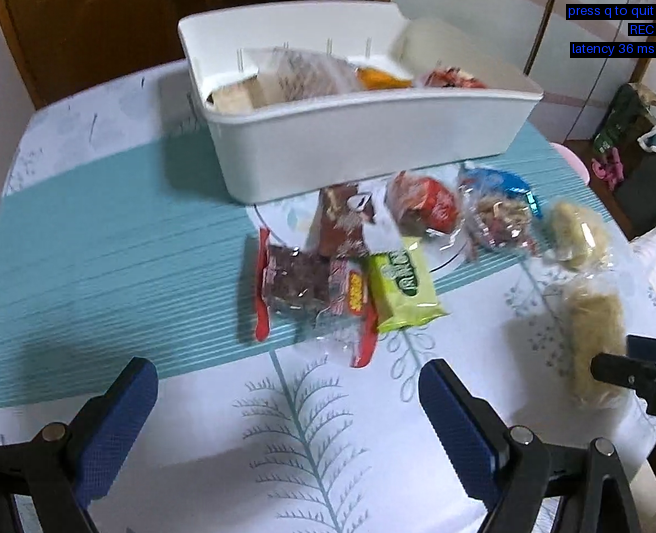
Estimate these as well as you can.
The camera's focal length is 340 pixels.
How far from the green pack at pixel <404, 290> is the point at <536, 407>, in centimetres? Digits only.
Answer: 12.8
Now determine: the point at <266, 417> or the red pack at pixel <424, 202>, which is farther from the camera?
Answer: red pack at pixel <424, 202>
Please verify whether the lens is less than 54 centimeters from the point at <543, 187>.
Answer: yes
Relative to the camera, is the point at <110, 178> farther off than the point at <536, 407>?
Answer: yes
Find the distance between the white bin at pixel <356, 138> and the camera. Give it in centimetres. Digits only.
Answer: 21.9
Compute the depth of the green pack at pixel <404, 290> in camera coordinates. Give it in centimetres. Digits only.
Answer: 20.0
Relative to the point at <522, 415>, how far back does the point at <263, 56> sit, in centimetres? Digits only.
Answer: 4.8
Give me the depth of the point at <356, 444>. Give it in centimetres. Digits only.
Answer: 16.5
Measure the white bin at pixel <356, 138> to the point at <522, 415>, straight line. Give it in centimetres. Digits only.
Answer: 21.6
